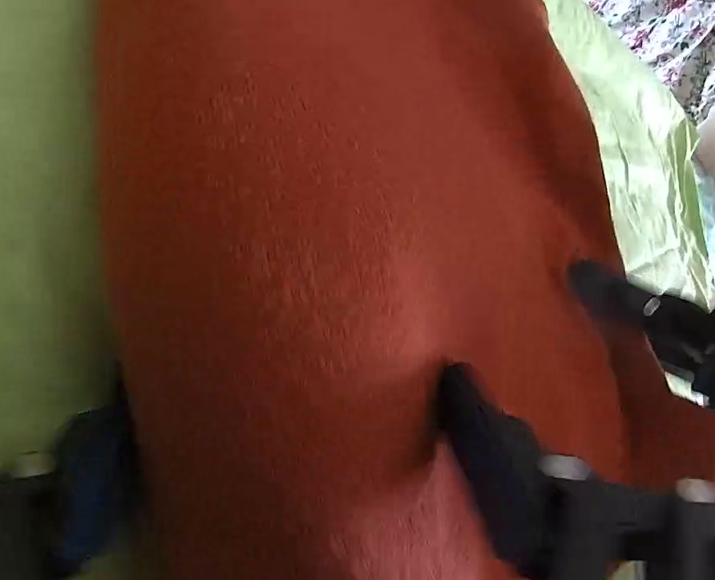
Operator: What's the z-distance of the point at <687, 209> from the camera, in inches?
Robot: 22.9
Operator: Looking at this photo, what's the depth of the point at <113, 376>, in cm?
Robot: 9.9
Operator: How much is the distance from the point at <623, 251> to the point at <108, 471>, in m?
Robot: 0.338
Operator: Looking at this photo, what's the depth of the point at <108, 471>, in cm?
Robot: 7.6
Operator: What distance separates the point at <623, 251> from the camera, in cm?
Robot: 31.5
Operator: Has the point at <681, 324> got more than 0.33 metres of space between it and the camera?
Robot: Nope
